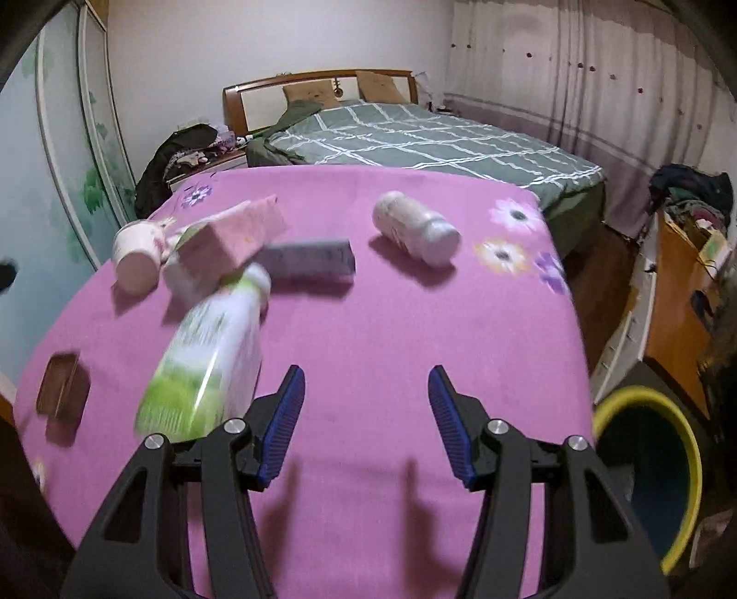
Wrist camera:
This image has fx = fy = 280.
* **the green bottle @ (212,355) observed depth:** 5 in
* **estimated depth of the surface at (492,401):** 6 in
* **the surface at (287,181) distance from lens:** 15 in
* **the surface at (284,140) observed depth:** 58 in
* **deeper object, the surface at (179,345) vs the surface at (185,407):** the surface at (179,345)
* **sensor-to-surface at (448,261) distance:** 10 in
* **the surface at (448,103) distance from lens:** 107 in
